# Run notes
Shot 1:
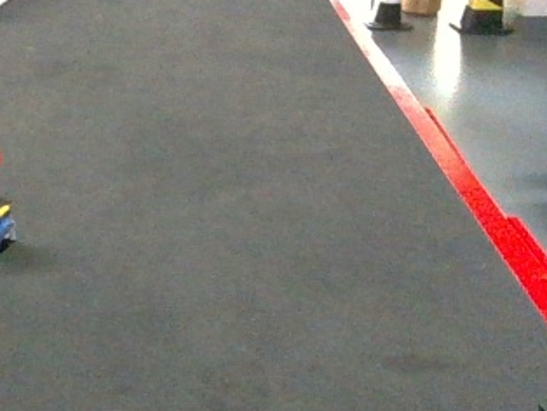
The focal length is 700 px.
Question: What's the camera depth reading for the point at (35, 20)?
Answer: around 45.9 inches

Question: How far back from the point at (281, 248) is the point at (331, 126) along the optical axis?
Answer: around 9.9 inches

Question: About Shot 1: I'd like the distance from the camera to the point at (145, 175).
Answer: around 26.3 inches

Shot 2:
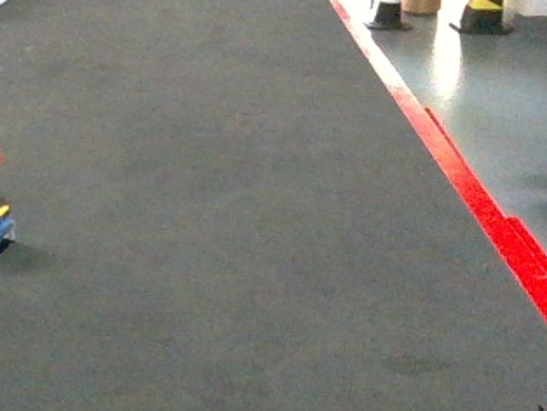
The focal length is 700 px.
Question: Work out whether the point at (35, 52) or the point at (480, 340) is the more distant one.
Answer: the point at (35, 52)

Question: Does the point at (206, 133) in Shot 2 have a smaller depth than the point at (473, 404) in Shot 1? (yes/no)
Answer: no

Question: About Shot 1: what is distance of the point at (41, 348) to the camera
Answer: around 16.8 inches

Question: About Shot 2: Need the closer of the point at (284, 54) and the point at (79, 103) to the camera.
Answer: the point at (79, 103)

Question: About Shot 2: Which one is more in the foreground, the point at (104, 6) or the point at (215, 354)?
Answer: the point at (215, 354)

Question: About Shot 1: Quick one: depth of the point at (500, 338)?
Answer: around 18.7 inches

